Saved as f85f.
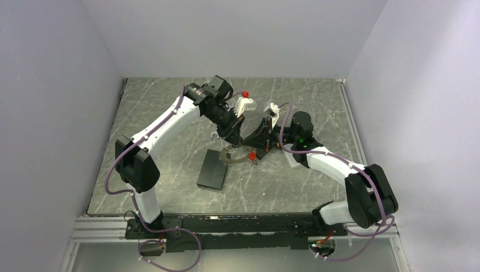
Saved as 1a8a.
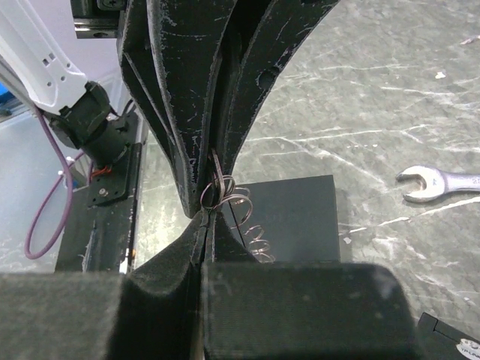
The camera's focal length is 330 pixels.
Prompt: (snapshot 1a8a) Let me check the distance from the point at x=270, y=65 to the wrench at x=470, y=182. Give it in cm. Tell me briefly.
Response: It's about 31.3 cm.

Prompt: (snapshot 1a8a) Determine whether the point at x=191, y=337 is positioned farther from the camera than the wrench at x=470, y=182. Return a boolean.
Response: false

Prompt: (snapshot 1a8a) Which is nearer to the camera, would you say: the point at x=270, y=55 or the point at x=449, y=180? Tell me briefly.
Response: The point at x=270, y=55 is closer.

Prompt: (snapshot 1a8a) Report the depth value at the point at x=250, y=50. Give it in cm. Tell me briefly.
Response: The depth is 9.6 cm.

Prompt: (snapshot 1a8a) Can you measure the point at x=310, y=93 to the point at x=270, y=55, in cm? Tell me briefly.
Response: Approximately 40.8 cm.

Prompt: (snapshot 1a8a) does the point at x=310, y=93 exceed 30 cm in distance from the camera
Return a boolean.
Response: true

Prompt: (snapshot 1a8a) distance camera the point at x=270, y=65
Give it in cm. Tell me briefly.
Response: It's 10.6 cm away.

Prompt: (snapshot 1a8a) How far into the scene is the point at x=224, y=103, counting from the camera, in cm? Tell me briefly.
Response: Estimated at 11.5 cm.

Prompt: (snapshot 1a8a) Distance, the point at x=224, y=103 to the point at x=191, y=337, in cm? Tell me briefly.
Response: roughly 7.8 cm

